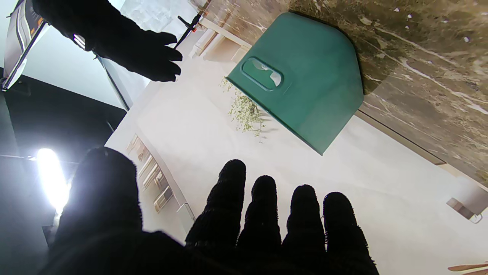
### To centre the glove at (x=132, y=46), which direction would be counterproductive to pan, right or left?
right

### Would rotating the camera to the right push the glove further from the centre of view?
yes

